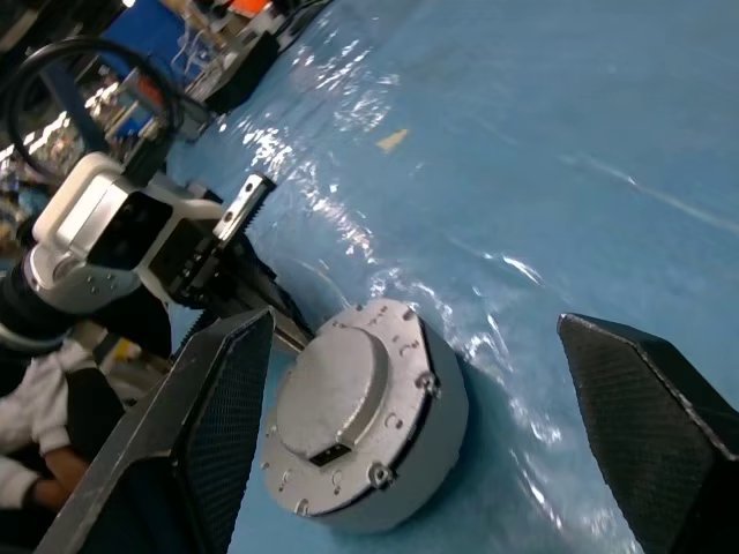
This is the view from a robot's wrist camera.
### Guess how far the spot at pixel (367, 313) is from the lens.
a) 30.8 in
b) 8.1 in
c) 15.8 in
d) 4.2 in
b

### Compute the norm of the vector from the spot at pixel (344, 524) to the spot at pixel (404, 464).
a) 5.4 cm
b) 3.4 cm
b

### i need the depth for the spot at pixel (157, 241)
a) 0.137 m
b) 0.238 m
b

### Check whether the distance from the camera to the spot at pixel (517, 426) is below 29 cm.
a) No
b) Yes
b

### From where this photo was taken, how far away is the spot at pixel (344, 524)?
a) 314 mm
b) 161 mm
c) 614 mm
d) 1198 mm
b

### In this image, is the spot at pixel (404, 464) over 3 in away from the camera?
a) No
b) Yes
b

